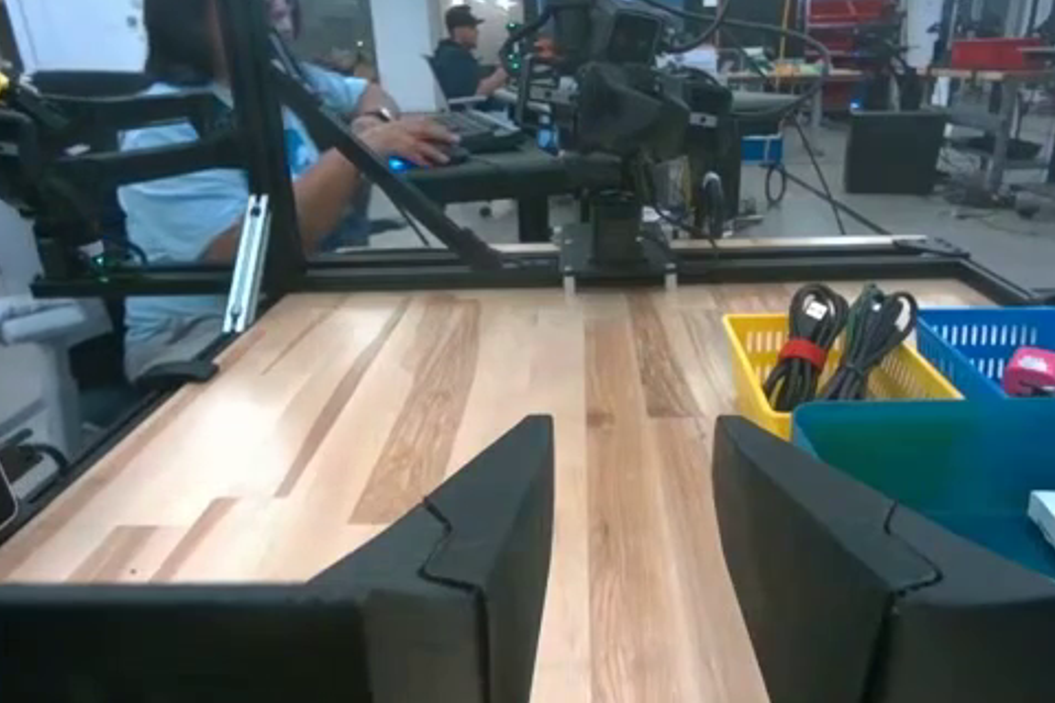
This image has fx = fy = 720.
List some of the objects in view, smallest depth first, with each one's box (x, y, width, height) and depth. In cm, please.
- black cable bundle: [818, 286, 101, 114], 46.3 cm
- black cable bundle: [763, 283, 85, 128], 50.3 cm
- yellow plastic basket: [723, 314, 240, 125], 52.4 cm

